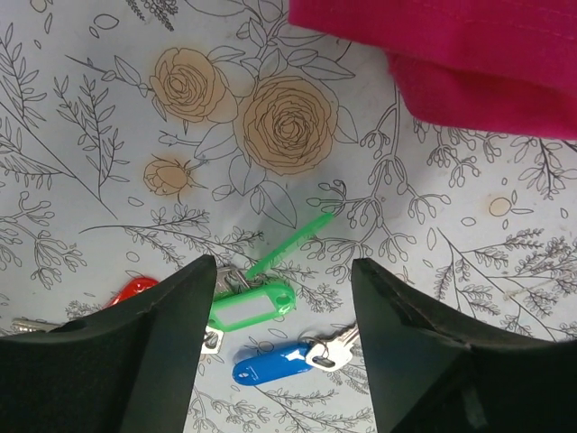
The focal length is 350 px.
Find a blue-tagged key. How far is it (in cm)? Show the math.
Location: (283, 363)
Edge pixels: (232, 376), (305, 357)
Size in pixels = √((305 − 232)² + (376 − 357)²) = 75 px
Real size ≈ 4.2 cm
Depth = focal length × real size / size in pixels = 350 × 4.2 / 75 = 19.6 cm
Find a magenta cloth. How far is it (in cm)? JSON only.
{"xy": [488, 65], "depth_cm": 9.5}
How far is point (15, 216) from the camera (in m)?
0.163
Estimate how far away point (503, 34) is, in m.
0.091
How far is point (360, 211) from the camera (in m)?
0.153
